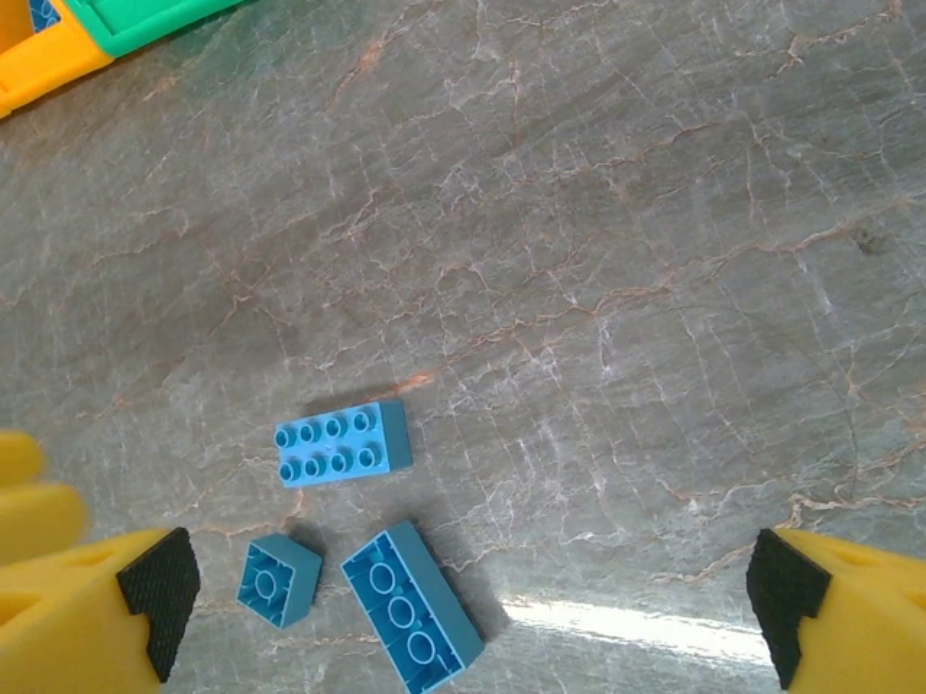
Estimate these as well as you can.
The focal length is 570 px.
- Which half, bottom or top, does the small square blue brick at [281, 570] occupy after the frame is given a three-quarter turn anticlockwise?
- top
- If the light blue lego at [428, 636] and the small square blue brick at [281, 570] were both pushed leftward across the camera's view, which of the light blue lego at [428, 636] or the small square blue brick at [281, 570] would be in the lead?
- the small square blue brick
